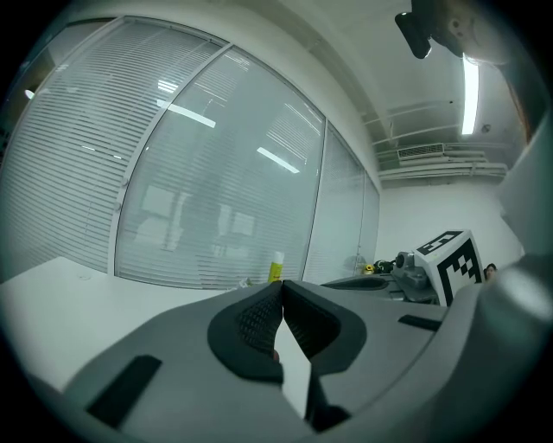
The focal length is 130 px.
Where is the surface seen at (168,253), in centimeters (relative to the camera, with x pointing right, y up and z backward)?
(-46.0, -14.6, -44.7)

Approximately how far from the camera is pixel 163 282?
0.423 m

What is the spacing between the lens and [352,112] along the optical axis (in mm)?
1617

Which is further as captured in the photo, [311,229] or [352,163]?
[352,163]

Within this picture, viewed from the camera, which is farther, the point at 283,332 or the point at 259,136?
the point at 259,136

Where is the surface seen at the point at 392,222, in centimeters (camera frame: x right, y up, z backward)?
(240.6, -7.4, -222.2)

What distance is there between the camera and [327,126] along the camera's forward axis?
113.5 centimetres

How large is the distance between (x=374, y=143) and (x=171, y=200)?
339.9 centimetres

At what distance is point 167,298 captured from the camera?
0.354 meters

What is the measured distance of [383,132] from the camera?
1.978m

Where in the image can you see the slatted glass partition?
(217, 200)

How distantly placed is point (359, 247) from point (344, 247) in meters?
0.543

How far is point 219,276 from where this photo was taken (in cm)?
58.6

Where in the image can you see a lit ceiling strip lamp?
[469, 91]

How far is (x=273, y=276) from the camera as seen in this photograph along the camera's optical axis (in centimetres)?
62.2

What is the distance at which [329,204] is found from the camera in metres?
1.122

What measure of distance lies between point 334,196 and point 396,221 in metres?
2.183

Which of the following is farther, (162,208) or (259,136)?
(259,136)

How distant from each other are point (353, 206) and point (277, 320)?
66.26 inches
